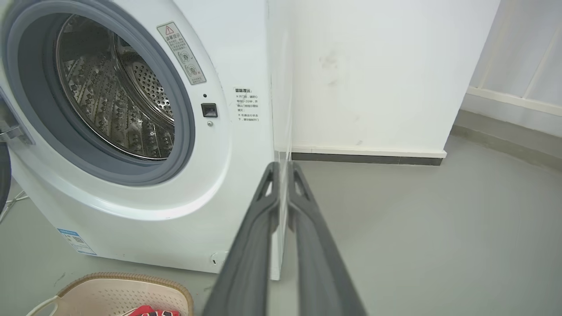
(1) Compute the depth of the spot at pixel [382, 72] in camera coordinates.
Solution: 31.1 in
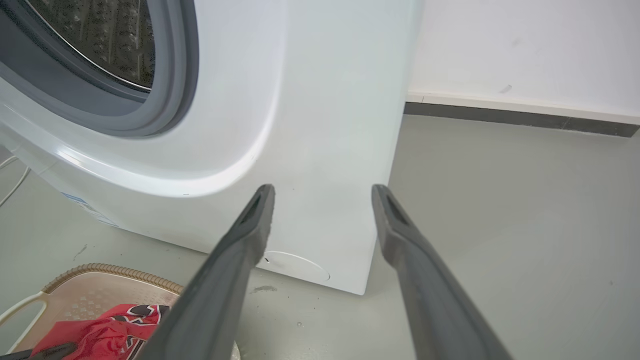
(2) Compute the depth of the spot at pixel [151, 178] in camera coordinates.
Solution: 13.0 in
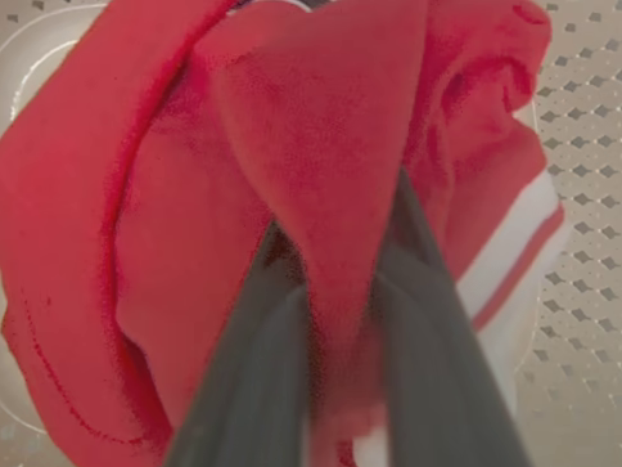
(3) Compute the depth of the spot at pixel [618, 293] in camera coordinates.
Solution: 10.3 in
